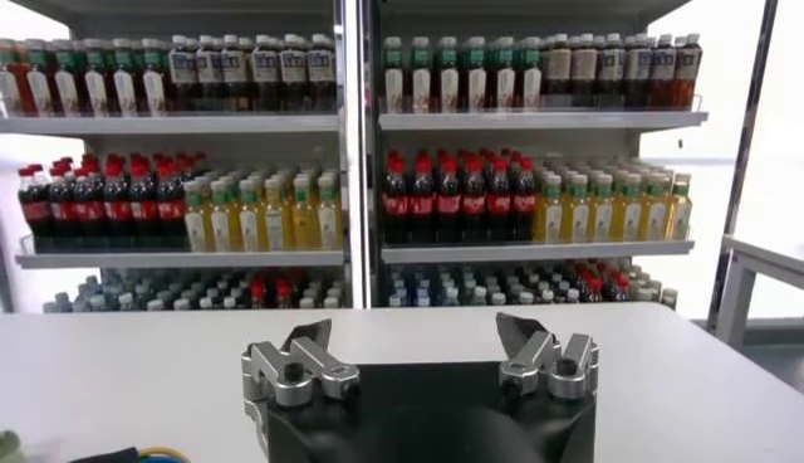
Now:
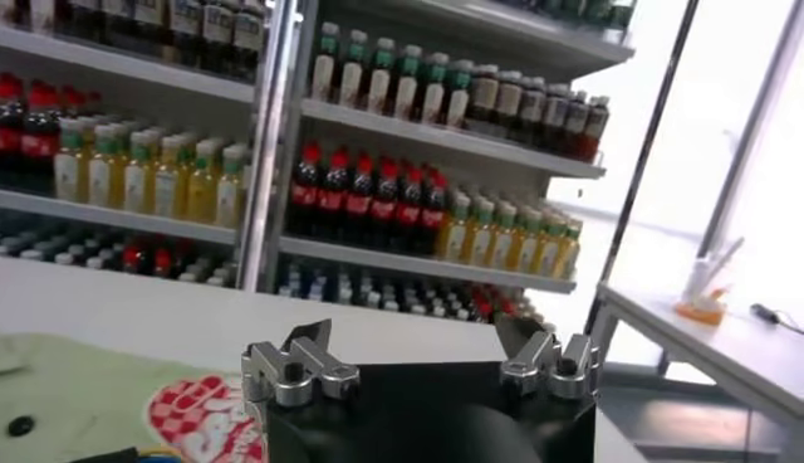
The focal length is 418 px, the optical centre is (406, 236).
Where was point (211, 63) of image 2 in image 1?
[294, 103]
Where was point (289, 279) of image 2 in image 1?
[395, 288]
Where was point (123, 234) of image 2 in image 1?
[244, 272]
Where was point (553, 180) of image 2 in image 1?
[644, 136]
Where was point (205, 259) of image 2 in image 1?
[317, 283]
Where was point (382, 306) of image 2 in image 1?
[489, 298]
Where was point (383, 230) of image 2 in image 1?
[479, 225]
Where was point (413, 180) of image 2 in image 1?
[499, 169]
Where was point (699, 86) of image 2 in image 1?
out of view
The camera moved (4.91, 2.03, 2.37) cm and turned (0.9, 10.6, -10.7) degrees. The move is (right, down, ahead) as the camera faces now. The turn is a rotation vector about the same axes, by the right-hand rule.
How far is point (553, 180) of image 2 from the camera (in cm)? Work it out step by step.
Same point in image 1: (644, 136)
Lens distortion: small
With the camera's turn undone = (644, 136) rotated by (-0.9, -10.6, 10.7) degrees = (562, 186)
Shift in x = 562 - 553 = 9 px, too small to triangulate
Depth: about 154.9 cm
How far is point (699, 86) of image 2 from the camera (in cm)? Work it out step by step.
Same point in image 1: out of view, so can't triangulate
Depth: about 182.0 cm
